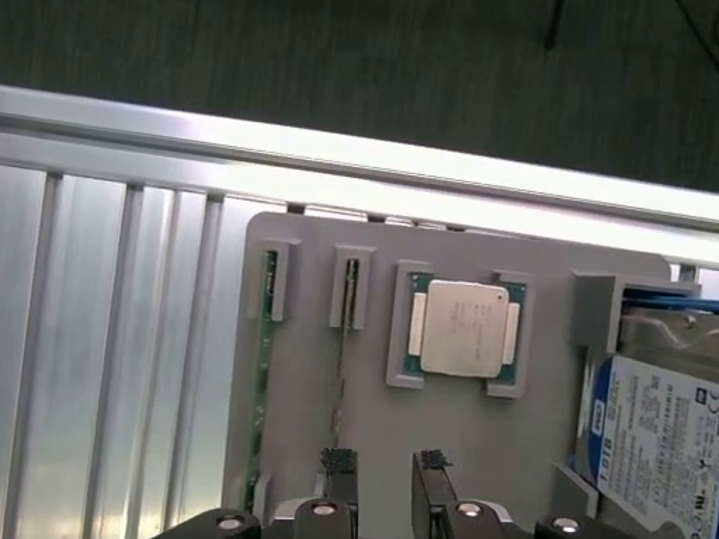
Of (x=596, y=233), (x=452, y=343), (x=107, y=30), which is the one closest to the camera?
(x=452, y=343)

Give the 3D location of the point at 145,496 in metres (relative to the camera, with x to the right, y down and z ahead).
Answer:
(-0.107, 0.114, 0.270)

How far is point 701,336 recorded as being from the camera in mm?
180

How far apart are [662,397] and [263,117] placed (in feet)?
3.34

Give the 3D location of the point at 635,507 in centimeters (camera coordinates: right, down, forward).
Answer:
(10.4, 9.0, 20.3)

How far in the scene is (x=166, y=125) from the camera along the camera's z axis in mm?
272

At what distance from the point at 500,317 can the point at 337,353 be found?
7.8 centimetres

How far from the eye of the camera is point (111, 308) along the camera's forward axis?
0.27m

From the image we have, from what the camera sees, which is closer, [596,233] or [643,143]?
[596,233]

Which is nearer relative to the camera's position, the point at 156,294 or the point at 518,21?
the point at 156,294

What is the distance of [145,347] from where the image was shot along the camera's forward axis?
27.1 centimetres

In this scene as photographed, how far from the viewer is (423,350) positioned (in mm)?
252

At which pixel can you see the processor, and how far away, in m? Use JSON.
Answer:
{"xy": [459, 327], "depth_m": 0.252}

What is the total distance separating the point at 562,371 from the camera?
0.27 metres

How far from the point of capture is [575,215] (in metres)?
0.28

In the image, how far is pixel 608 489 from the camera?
22.4cm

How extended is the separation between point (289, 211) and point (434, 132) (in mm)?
891

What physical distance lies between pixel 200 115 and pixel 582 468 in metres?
0.25
